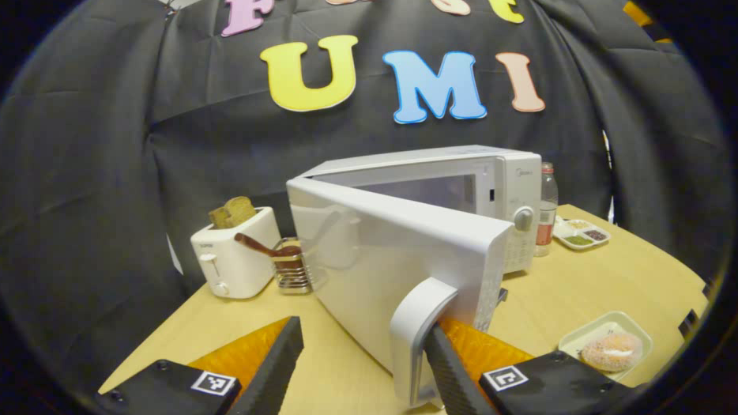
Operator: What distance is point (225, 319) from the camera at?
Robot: 15.6 in.
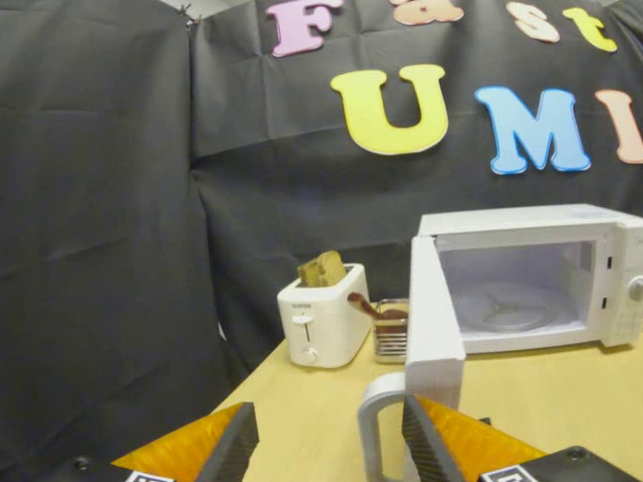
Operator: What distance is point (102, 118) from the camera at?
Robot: 25.2 in.
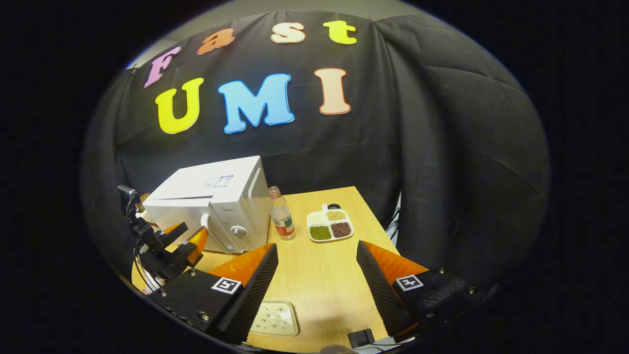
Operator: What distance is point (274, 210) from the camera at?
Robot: 17.9 in.
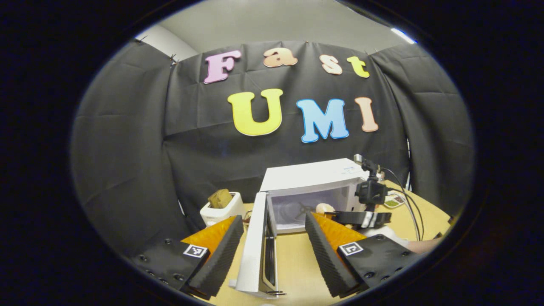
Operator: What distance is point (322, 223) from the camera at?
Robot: 4.4 in.
